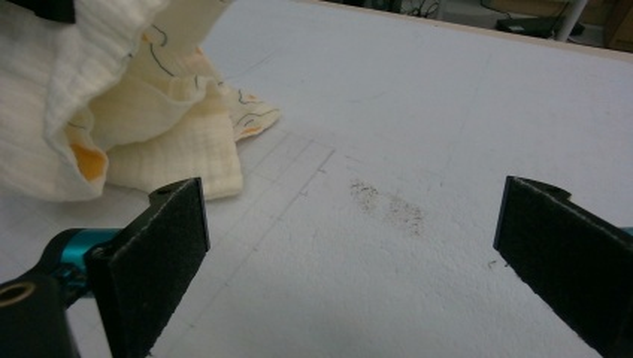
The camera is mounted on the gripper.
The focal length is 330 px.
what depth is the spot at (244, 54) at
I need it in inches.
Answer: The camera is 13.7 in from the spot at (244, 54).
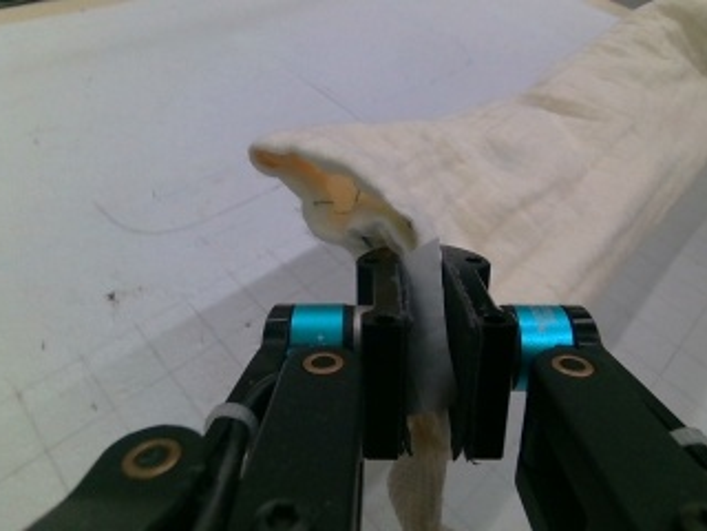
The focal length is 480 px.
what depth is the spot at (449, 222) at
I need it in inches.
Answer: The camera is 5.0 in from the spot at (449, 222).
